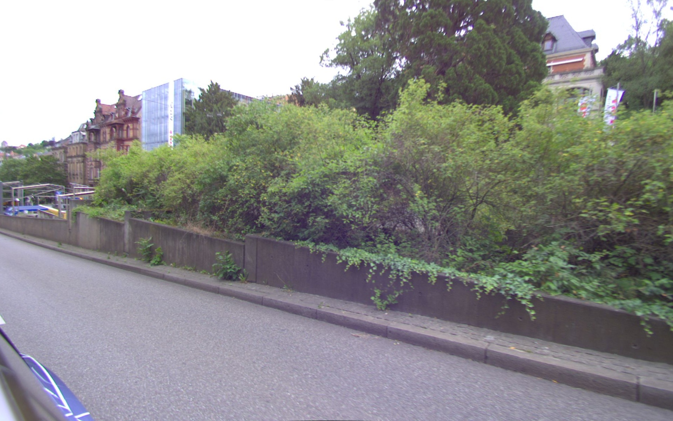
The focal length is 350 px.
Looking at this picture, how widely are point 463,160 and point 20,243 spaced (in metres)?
22.8

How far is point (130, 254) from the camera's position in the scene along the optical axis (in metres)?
10.5

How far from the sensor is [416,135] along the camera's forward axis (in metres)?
5.59

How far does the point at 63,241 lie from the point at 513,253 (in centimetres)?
1792

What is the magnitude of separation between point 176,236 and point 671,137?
8.96 m

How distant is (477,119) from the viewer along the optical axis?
587 centimetres

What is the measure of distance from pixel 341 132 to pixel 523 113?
9.56 ft

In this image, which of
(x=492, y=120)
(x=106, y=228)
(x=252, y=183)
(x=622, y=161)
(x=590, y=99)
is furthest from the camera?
(x=106, y=228)

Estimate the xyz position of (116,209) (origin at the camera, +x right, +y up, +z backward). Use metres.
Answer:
(-8.01, -0.03, -13.06)

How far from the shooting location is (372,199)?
5.12 meters

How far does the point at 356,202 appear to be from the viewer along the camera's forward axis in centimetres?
596

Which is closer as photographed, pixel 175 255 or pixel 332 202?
pixel 332 202

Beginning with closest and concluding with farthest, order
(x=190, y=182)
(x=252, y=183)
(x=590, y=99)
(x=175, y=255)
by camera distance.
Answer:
(x=590, y=99)
(x=252, y=183)
(x=175, y=255)
(x=190, y=182)

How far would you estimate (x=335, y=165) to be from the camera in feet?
20.0

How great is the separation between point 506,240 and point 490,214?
486mm

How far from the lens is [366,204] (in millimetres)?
5469

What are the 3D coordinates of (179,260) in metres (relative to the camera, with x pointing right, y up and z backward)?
(-3.71, -1.20, -8.53)

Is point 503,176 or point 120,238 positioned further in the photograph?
point 120,238

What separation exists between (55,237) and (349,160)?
17.1 metres

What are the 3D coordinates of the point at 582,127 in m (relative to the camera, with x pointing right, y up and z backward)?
(3.38, 1.07, -4.70)

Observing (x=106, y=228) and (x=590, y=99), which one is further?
(x=106, y=228)

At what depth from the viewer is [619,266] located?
3.75m

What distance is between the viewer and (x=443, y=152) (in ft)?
18.9
